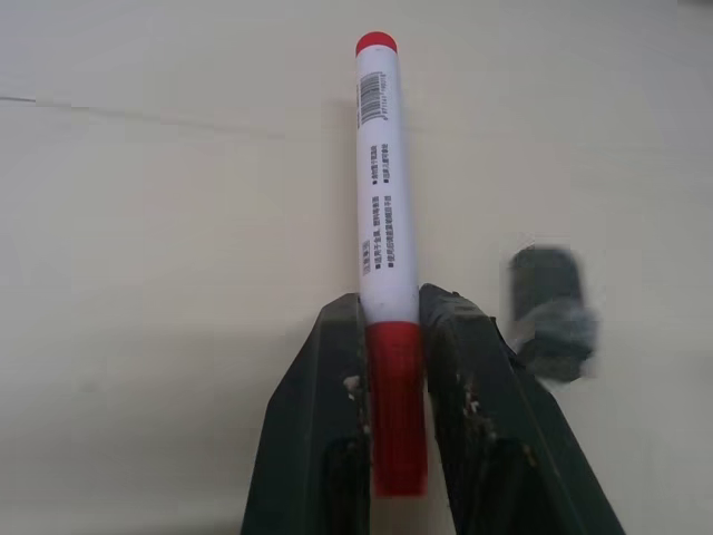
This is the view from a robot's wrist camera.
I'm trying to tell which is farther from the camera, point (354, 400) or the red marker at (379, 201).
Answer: The red marker at (379, 201).
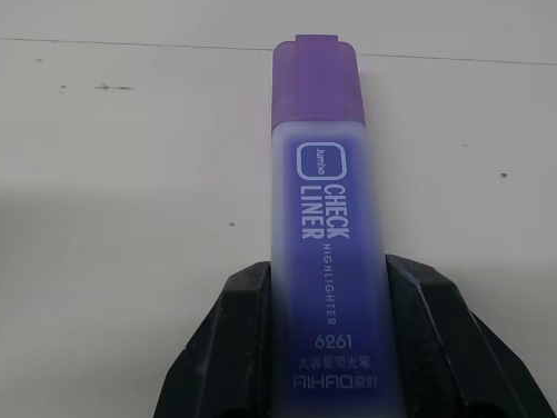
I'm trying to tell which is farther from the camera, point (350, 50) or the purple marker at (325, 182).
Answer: Point (350, 50).
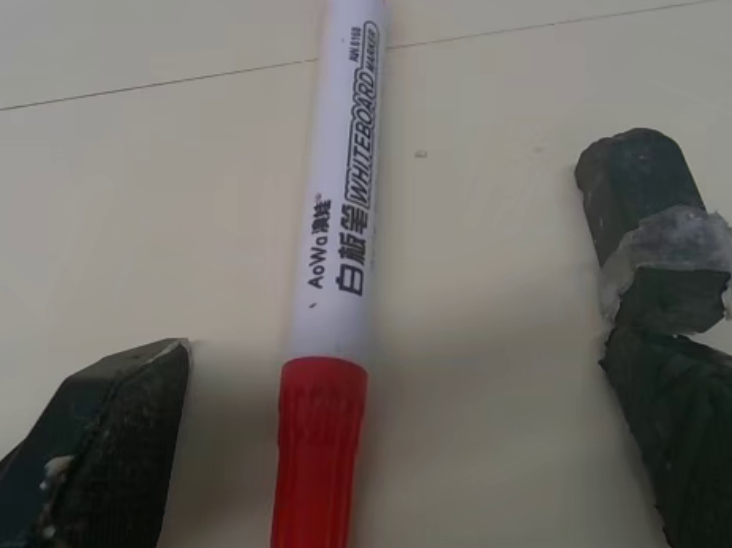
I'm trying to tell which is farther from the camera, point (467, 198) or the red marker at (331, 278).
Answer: Point (467, 198).
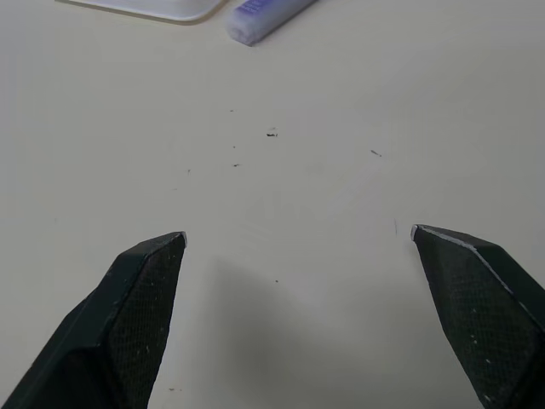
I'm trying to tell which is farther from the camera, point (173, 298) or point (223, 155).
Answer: Point (223, 155).
